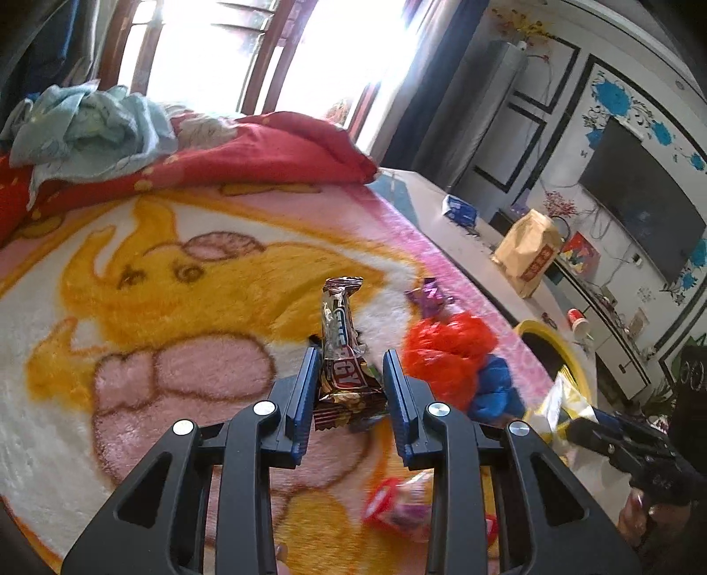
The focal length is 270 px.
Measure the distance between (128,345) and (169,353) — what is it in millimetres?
34

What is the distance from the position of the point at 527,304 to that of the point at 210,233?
0.886m

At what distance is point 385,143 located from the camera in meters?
1.694

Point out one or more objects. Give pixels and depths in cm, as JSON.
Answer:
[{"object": "cartoon blanket", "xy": [133, 274], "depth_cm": 17.8}, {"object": "brown energy-bar wrapper", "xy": [343, 341], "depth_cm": 12.0}]

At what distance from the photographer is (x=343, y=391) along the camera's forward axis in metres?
0.106

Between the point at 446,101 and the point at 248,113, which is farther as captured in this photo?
the point at 446,101

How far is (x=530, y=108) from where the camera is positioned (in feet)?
5.194

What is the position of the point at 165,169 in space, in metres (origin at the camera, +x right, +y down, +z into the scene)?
(-0.238, -0.154, 0.261)

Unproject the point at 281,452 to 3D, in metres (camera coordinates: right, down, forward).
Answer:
(-0.020, 0.045, 0.065)

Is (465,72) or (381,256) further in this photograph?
(465,72)

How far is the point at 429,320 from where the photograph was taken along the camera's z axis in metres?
0.215

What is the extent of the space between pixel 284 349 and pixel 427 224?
0.805 m

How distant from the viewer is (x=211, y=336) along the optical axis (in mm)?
175

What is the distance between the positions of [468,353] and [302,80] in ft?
7.868

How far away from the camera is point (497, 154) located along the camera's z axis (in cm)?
196.6

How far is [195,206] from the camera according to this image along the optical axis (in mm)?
275

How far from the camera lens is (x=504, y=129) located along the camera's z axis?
182.1 cm

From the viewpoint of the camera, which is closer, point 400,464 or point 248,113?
point 400,464
